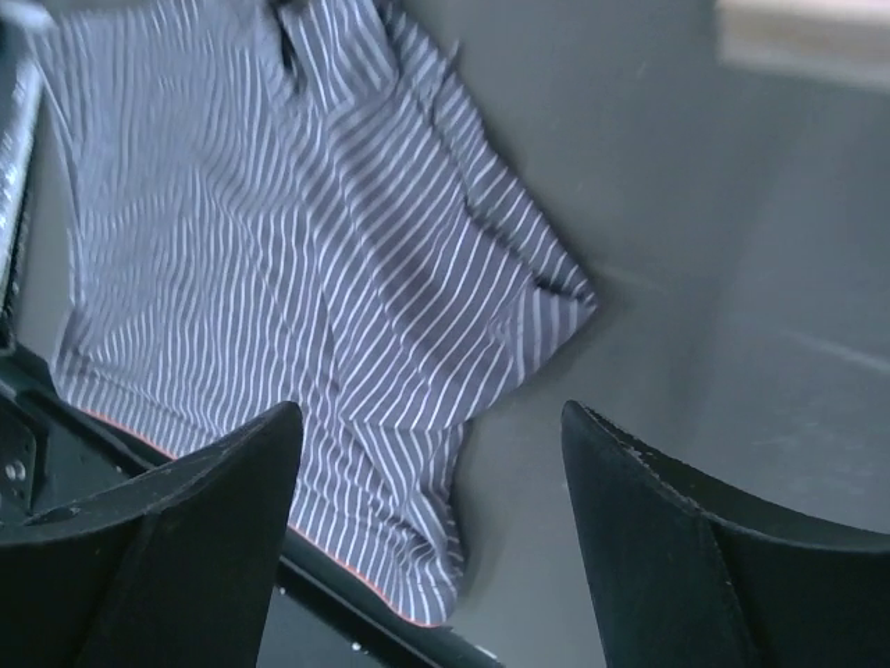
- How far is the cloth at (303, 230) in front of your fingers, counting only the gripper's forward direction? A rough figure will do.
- 13 centimetres
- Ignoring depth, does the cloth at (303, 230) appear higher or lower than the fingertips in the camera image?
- higher
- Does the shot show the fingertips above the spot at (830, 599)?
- yes
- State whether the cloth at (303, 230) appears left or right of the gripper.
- left
